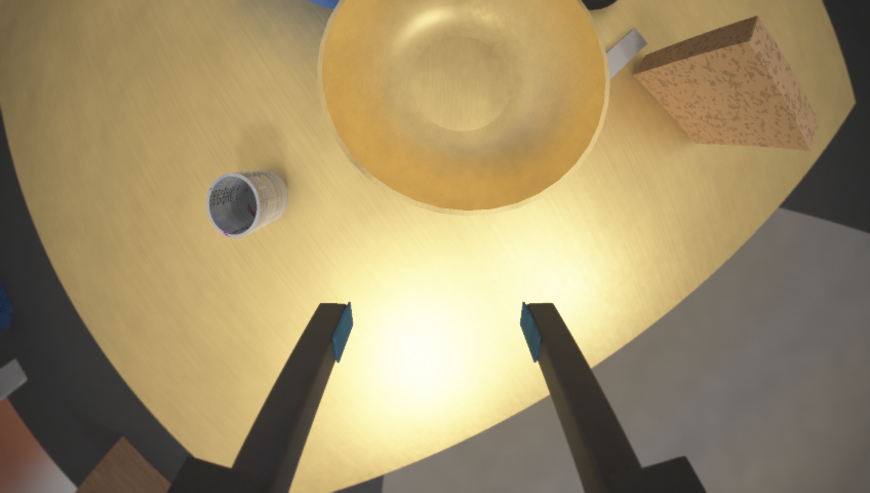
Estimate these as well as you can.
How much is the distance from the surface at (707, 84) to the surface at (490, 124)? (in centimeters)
Approx. 15.2 centimeters.
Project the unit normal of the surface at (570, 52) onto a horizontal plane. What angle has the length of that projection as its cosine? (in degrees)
Approx. 34 deg.
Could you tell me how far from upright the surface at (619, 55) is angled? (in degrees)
Approx. 90 deg.
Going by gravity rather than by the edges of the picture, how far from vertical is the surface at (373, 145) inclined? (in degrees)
Approx. 34 deg.
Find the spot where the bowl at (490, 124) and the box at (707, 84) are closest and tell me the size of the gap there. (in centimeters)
Approx. 5.3 centimeters.
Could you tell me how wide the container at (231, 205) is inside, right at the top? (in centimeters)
Approx. 3.6 centimeters.
